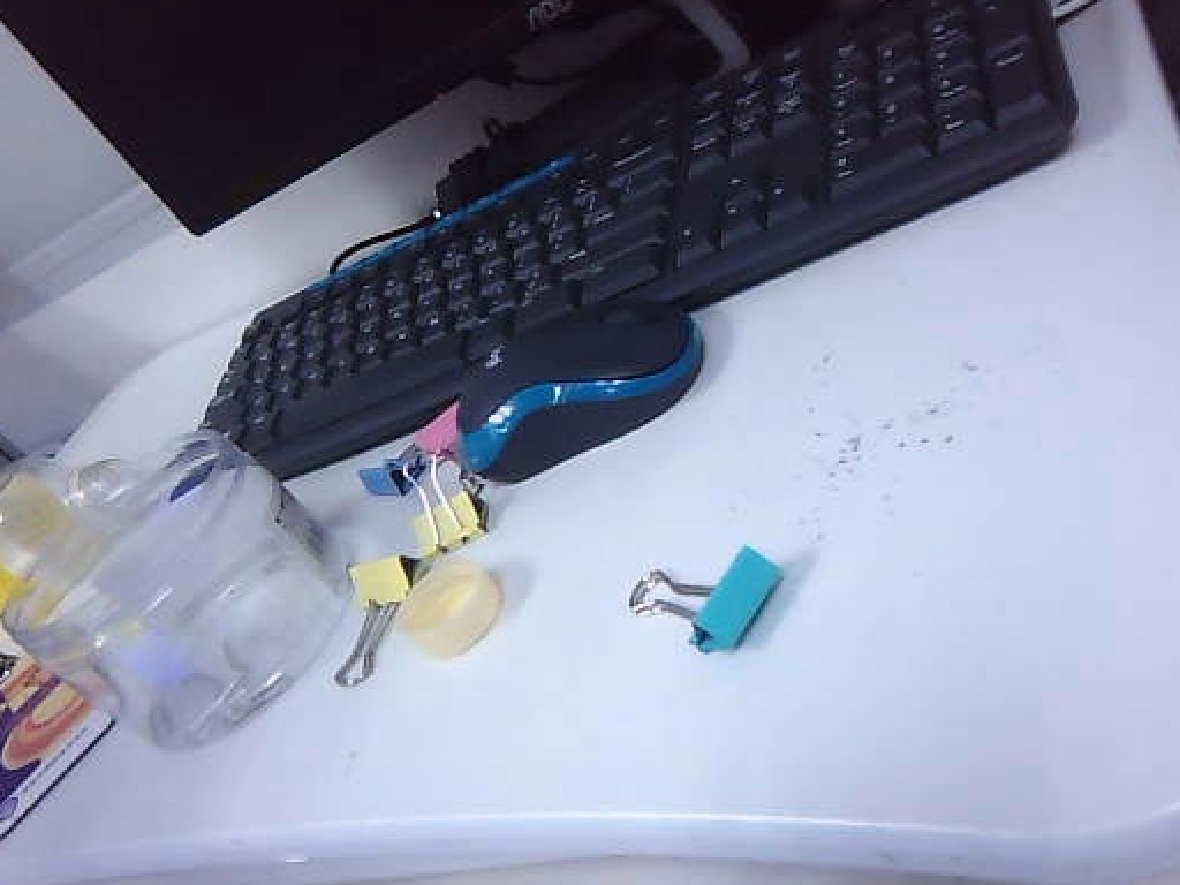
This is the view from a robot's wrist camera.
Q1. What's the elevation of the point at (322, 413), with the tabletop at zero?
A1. 0.019 meters

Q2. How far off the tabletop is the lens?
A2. 0.182 meters

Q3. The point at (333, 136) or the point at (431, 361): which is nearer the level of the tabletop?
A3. the point at (431, 361)

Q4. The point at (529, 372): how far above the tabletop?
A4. 0.033 meters

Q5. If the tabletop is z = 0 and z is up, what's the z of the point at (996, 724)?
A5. 0.000 meters

